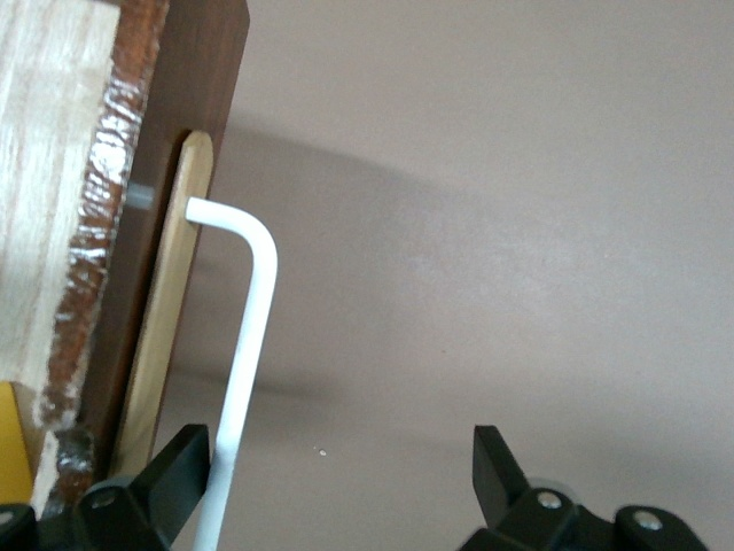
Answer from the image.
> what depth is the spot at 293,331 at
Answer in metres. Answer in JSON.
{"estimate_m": 0.291}
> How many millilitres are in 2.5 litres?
There are 2500 millilitres in 2.5 litres.
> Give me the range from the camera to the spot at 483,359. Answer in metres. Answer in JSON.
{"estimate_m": 0.306}
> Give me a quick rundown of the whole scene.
A dark brown wooden piece with a worn edge and a pale wood face sits on the left, with a light wood strip and a bent white bar attached to it. The rest of the view is mostly a plain greyish-beige surface with soft shadows. Black gripper parts show along the bottom, and there's a bit of yellow at the lower left edge.
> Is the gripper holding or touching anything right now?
Nothing is clamped between the two black jaws, though the left one is right up against the white bar and may be touching it.
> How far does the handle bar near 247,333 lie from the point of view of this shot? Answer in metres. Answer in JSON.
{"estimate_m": 0.136}
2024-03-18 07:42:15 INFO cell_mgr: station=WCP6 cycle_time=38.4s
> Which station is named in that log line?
WCP6
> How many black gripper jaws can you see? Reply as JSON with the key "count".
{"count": 2}
